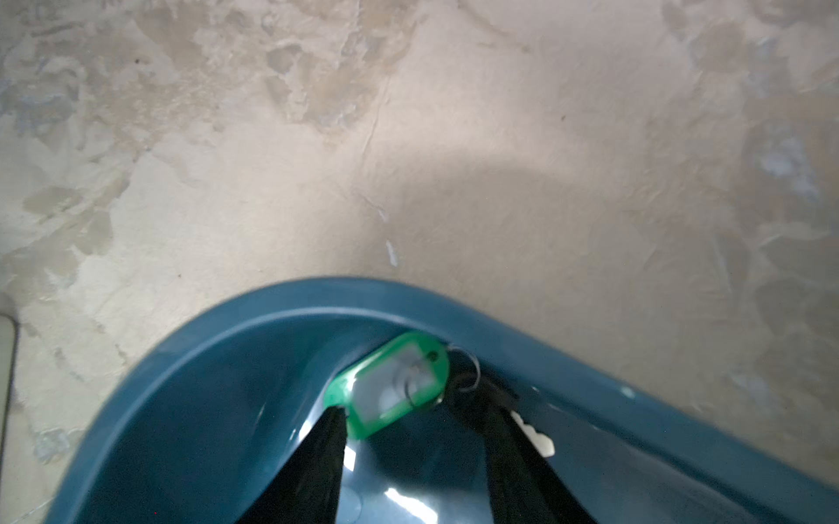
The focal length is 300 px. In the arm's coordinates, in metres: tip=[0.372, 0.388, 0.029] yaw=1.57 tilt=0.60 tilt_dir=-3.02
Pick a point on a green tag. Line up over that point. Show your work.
Green tag: pixel (400, 377)
Where the gripper would land: (418, 417)
Gap right in the image ≈ -0.006 m
Gap up in the image ≈ 0.014 m
Image right, in the arm's axes = (cos(yaw), sin(yaw)) = (cos(1.57), sin(1.57)) = (0.001, 1.000)
Image up, in the arm's axes = (-sin(yaw), cos(yaw)) = (-1.000, 0.001)
Move = gap right · image right + gap up · image up = -0.006 · (0.001, 1.000) + 0.014 · (-1.000, 0.001) = (-0.014, -0.006) m
Target = tip + move = (0.372, 0.388) + (-0.014, -0.006) = (0.358, 0.382) m
Distance to move = √((-0.014)² + (-0.006)²) = 0.015 m
Lined up before moving (within 0.02 m)? 0.015 < 0.02, so yes
